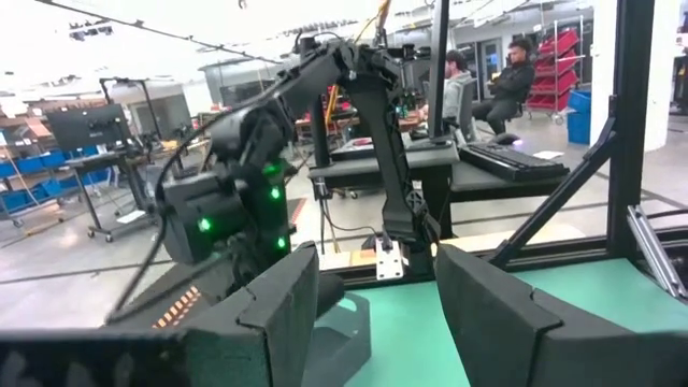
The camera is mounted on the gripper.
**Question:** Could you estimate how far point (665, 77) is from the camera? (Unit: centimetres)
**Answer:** 348.7 cm

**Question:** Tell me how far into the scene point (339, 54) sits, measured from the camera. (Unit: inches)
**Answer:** 17.3 in

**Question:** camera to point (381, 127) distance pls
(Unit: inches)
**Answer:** 21.3 in

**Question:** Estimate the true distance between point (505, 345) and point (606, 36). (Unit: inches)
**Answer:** 179.6 in

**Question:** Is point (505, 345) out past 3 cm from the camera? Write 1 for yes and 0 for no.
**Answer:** 1

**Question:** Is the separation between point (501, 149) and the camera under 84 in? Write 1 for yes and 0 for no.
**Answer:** 1

